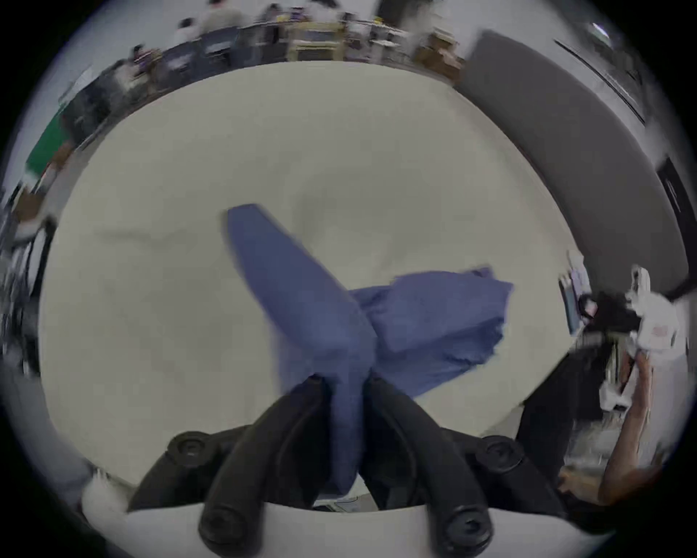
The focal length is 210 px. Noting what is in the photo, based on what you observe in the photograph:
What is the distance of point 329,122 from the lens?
400 mm

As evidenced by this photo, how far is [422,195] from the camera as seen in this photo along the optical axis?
356 millimetres

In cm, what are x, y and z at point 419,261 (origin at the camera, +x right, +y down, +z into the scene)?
(10.9, -2.9, 30.6)

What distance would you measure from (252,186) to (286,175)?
0.064 meters

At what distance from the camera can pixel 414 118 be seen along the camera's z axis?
471 mm

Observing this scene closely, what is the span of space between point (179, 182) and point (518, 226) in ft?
2.556

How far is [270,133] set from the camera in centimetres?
36.4

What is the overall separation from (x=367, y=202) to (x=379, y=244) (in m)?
0.080

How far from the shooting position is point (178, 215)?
280 millimetres

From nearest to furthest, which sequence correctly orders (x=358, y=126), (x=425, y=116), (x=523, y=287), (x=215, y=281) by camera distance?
(x=215, y=281) → (x=523, y=287) → (x=358, y=126) → (x=425, y=116)

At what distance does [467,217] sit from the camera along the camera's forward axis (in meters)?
0.359

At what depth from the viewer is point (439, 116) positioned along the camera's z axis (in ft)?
1.685

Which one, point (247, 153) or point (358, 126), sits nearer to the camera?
point (247, 153)

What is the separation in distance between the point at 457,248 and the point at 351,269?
0.197 metres

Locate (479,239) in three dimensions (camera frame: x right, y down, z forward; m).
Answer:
(0.253, -0.079, 0.346)

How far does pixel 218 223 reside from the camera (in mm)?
286

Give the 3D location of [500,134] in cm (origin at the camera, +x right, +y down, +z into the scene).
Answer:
(67.7, -64.8, 59.9)

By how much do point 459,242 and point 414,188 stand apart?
0.132m

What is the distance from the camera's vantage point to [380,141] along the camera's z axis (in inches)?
15.64

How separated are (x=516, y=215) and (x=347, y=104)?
1.813 ft

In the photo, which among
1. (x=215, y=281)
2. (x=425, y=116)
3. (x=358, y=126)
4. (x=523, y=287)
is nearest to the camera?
(x=215, y=281)

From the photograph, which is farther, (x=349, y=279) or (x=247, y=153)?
(x=247, y=153)

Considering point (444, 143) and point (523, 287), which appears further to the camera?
point (444, 143)
